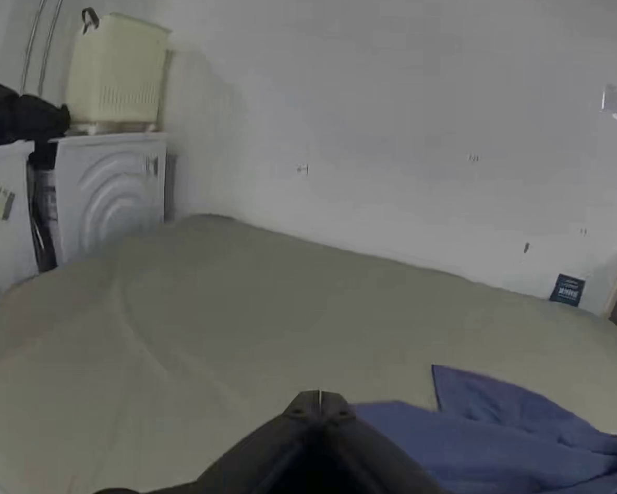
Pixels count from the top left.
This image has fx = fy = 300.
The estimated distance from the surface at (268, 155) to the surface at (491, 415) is 114.4 centimetres.
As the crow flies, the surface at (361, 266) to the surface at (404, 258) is 26.0 centimetres.
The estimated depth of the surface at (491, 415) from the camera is 37.7 centimetres.
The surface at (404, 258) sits 115.3 centimetres from the camera.
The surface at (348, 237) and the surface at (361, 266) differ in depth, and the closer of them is the surface at (361, 266).
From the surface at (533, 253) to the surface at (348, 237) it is 80.1 centimetres.
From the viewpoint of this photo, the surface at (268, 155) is 118.6 centimetres away.
